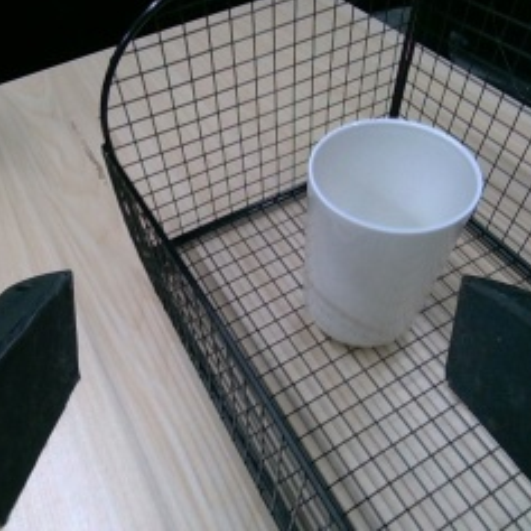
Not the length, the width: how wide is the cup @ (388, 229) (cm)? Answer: 6.3 cm
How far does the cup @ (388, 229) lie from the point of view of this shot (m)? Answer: 0.187 m
